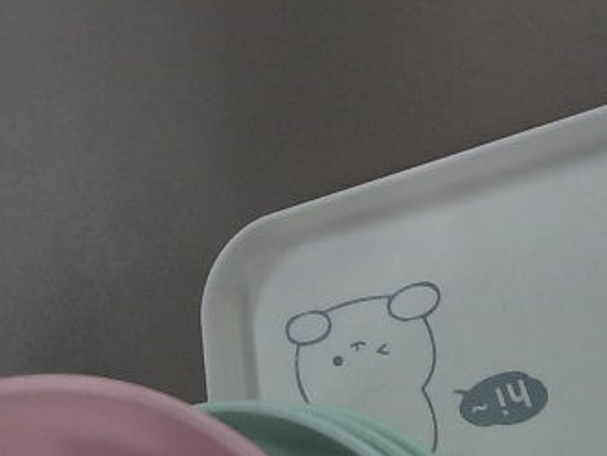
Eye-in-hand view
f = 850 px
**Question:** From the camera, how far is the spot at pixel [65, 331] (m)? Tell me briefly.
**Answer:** The depth of the spot at pixel [65, 331] is 0.365 m.

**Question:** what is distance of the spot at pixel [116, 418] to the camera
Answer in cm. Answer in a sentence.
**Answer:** The spot at pixel [116, 418] is at a depth of 18.3 cm.

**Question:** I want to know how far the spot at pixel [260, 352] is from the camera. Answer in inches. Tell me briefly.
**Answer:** The spot at pixel [260, 352] sits 12.3 in from the camera.

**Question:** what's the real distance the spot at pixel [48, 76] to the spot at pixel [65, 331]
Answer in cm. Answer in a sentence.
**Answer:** The spot at pixel [65, 331] lies at a distance from the spot at pixel [48, 76] of about 12.5 cm.

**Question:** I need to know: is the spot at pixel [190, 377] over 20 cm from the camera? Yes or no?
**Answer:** Yes

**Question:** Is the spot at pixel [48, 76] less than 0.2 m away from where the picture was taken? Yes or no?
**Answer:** No

